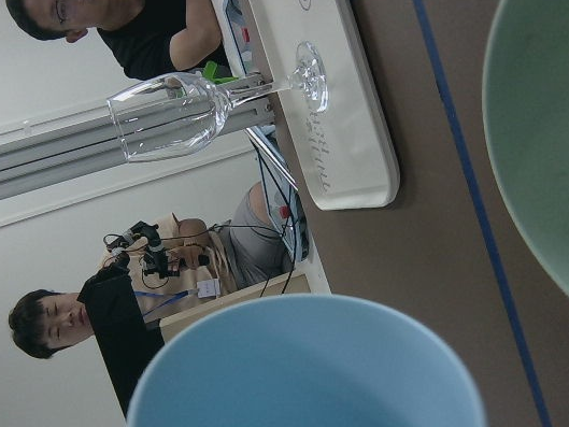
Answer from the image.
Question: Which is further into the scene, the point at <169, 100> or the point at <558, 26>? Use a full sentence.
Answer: Of the point at <169, 100> and the point at <558, 26>, the one sitting further away is the point at <169, 100>.

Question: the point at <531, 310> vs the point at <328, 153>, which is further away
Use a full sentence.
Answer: Out of the point at <531, 310> and the point at <328, 153>, the one further from the camera is the point at <328, 153>.

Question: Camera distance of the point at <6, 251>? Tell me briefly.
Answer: The depth of the point at <6, 251> is 90.6 inches.

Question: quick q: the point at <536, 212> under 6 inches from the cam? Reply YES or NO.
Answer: NO

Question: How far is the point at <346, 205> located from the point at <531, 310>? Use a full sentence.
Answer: The direct distance between the point at <346, 205> and the point at <531, 310> works out to 8.6 inches.

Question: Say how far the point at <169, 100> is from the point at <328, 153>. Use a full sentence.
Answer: The estimated distance from the point at <328, 153> to the point at <169, 100> is 6.8 inches.

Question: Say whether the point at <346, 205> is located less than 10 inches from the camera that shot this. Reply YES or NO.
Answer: NO

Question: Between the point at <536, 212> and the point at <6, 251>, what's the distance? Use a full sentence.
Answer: The real-world distance between the point at <536, 212> and the point at <6, 251> is approximately 99.9 inches.

